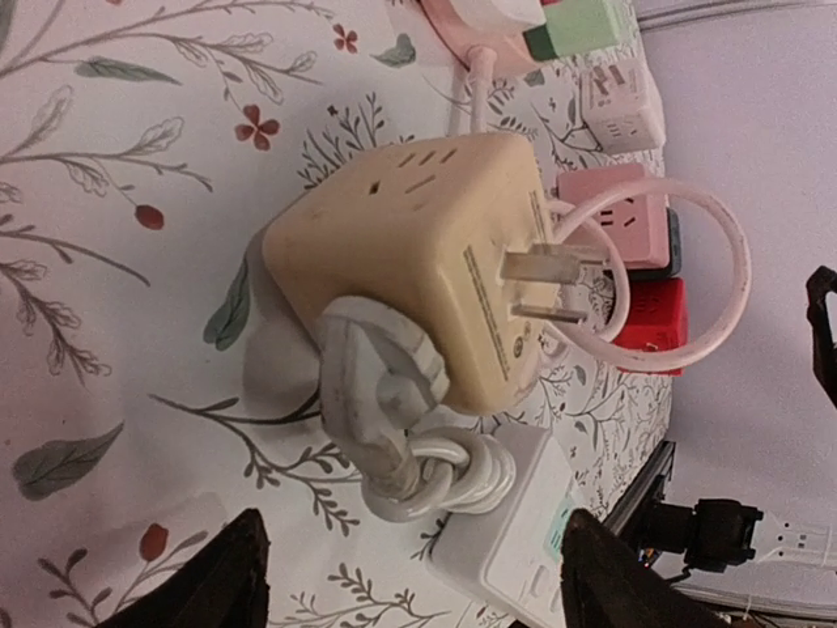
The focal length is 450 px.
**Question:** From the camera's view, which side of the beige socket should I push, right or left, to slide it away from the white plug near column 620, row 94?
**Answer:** right

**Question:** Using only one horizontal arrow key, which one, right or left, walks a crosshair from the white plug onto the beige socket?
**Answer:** left

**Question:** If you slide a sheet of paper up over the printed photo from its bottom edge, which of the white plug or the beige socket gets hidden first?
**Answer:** the beige socket

